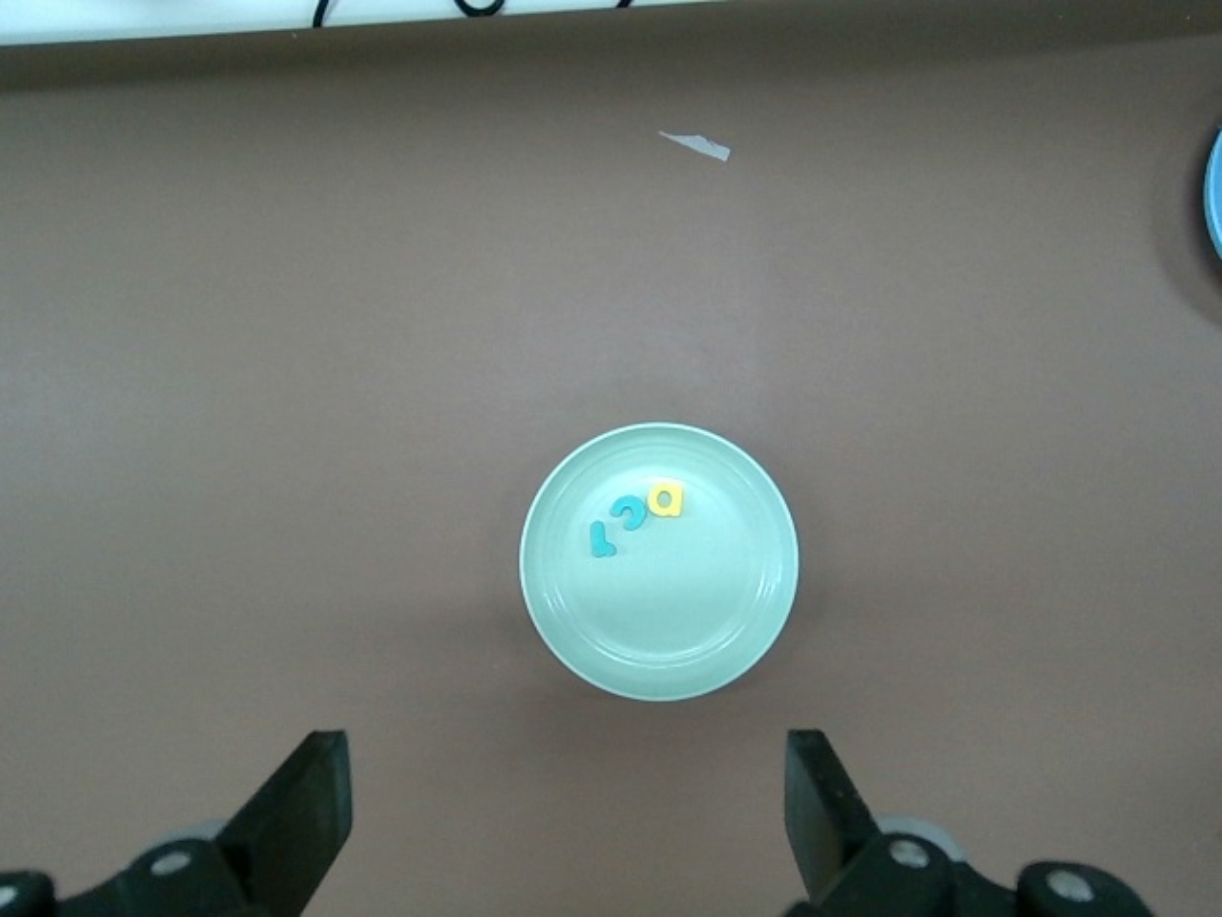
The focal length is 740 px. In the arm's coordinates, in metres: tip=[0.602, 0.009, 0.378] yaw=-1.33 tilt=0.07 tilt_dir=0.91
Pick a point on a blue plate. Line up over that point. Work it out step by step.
Blue plate: pixel (659, 539)
Spot straight below the gripper: (625, 531)
Offset right in the picture ~ 0.025 m
Offset up in the picture ~ -0.006 m
Picture right, in the arm's axes = (cos(yaw), sin(yaw)) = (cos(-1.33), sin(-1.33)) = (0.238, -0.971)
Picture up, in the arm's axes = (-sin(yaw), cos(yaw)) = (0.971, 0.238)
Move = offset right * picture right + offset up * picture up = 0.025 * (0.238, -0.971) + (-0.006) * (0.971, 0.238) = (0.000, -0.026) m
Target = tip + move = (0.602, 0.009) + (0.000, -0.026) = (0.602, -0.017) m
Distance to move = sqrt(0.000**2 + (-0.026)**2) = 0.026 m
Lined up before the move (within 0.02 m)? 0.026 >= 0.02, so no
